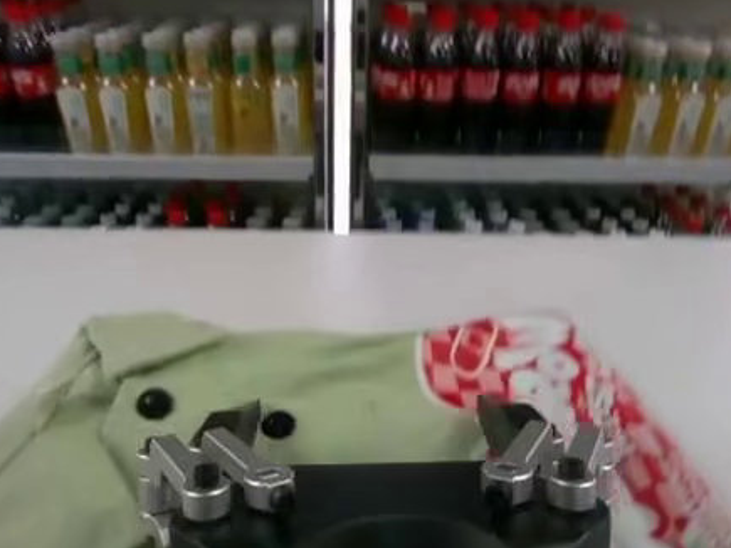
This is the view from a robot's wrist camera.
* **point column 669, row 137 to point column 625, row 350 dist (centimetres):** 81.2
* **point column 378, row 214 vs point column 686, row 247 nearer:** point column 686, row 247
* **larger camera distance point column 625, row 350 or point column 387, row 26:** point column 387, row 26
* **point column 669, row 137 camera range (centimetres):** 99.4
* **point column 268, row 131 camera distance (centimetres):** 97.9
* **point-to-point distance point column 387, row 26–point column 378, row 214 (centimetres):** 38.2
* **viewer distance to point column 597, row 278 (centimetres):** 42.1
